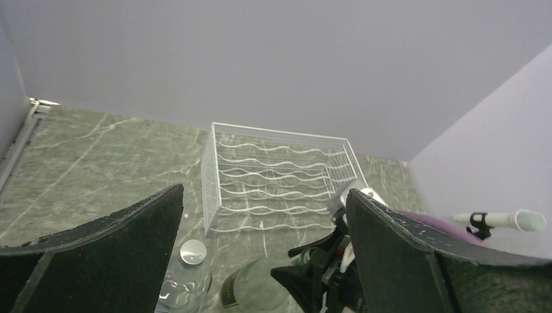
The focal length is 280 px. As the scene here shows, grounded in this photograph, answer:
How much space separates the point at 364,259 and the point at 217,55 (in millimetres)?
605

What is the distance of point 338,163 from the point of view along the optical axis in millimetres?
925

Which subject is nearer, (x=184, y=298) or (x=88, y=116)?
(x=184, y=298)

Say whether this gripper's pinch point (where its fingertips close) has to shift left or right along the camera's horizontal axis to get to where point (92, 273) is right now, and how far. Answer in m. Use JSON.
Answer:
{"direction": "left", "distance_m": 0.043}

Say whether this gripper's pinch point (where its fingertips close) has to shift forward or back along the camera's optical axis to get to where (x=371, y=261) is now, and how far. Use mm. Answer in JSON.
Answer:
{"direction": "back", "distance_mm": 38}

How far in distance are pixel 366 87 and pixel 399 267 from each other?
0.74 metres

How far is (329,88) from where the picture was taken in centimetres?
74.4

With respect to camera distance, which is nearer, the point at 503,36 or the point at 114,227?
the point at 114,227

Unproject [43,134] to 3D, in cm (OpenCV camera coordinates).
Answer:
(-51.0, -5.2, 61.2)

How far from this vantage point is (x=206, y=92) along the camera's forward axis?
708 mm

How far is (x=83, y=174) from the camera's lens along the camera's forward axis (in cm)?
59.2

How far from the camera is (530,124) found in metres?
0.74

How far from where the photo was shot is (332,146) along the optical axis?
2.931ft

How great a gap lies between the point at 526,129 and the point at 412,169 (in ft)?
1.24

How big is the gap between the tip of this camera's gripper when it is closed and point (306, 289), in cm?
21.7

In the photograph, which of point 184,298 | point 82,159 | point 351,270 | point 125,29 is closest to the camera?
point 351,270

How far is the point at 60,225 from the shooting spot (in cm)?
51.9

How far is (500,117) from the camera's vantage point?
2.641ft

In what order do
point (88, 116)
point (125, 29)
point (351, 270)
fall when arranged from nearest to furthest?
point (351, 270) → point (125, 29) → point (88, 116)

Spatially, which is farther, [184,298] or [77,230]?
[184,298]

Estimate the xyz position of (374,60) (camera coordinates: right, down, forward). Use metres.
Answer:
(0.245, -0.242, 0.691)

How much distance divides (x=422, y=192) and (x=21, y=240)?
43.50 inches

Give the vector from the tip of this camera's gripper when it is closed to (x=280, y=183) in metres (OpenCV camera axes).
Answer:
(0.022, 0.052, 0.631)

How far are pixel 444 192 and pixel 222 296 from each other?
2.650 ft

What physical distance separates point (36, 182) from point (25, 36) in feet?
0.95

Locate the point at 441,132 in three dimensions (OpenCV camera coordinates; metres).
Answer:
(0.572, -0.090, 0.959)

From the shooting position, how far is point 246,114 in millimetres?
785
